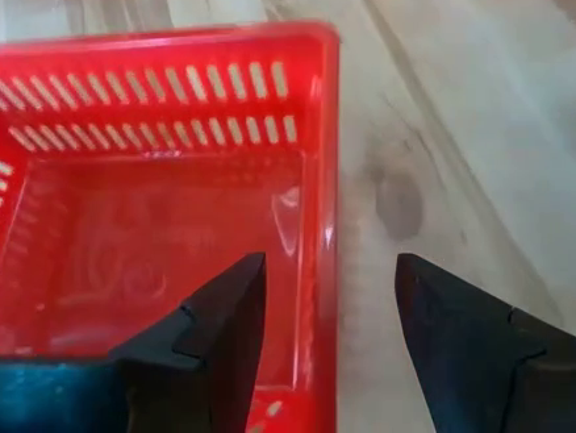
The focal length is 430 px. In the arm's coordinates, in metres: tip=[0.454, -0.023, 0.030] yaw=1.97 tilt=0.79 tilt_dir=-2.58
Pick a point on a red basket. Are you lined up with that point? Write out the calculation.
Red basket: pixel (100, 163)
Going straight down, the gripper lands at: (339, 274)
Offset right in the picture: about -0.101 m
Offset up in the picture: about 0.061 m
Picture right, in the arm's axes = (cos(yaw), sin(yaw)) = (cos(1.97), sin(1.97)) = (-0.389, 0.921)
Picture up, in the arm's axes = (-sin(yaw), cos(yaw)) = (-0.921, -0.389)
Move = offset right * picture right + offset up * picture up = -0.101 * (-0.389, 0.921) + 0.061 * (-0.921, -0.389) = (-0.017, -0.117) m
Goal = tip + move = (0.454, -0.023) + (-0.017, -0.117) = (0.437, -0.140) m
Length of the move = sqrt((-0.017)^2 + (-0.117)^2) = 0.118 m
Lined up (within 0.02 m)? 0.118 >= 0.02, so no
